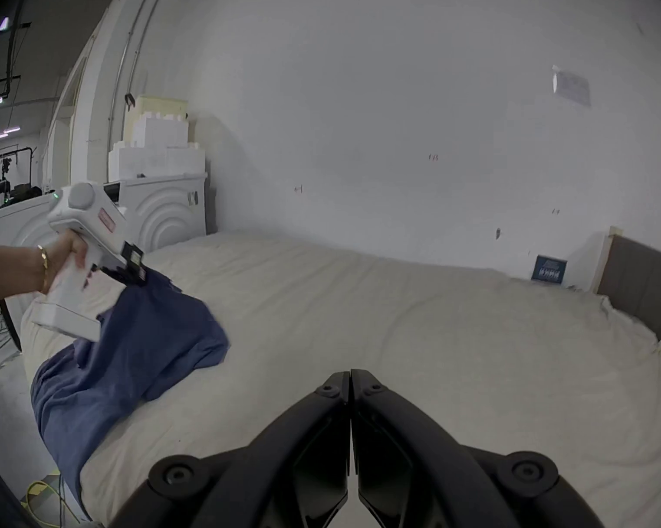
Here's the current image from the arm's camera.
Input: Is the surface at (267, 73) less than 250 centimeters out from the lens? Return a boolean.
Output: True
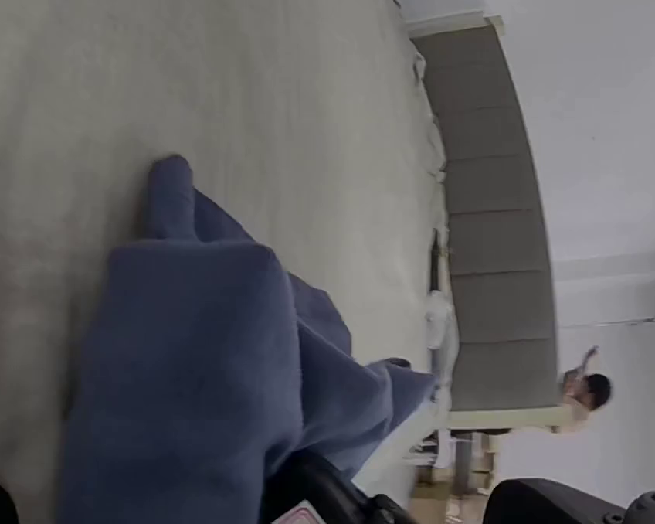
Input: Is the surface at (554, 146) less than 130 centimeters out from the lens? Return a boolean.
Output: False
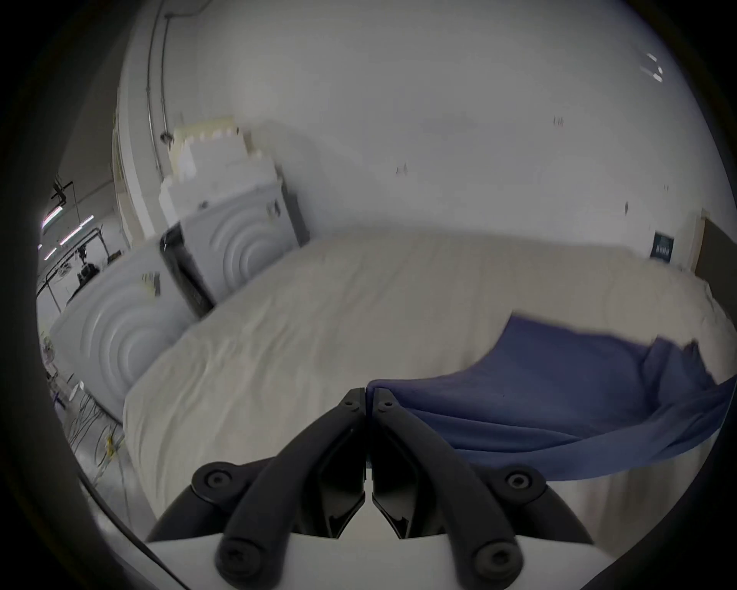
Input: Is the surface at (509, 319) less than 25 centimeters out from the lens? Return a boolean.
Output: False
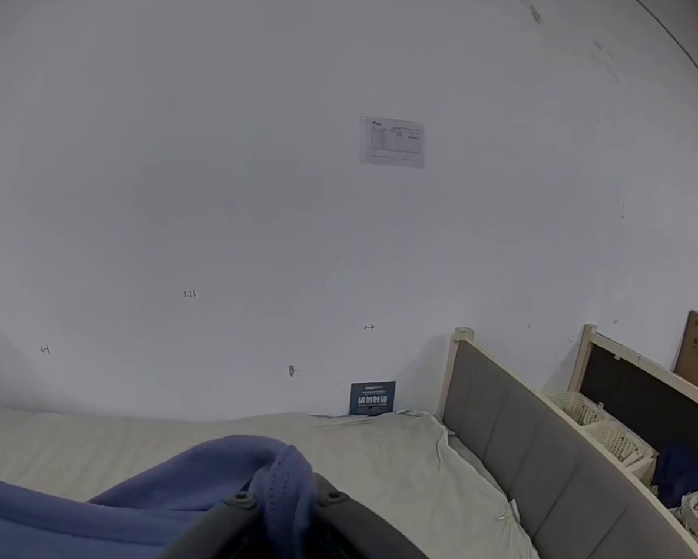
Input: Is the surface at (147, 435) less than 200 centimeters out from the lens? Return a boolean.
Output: True
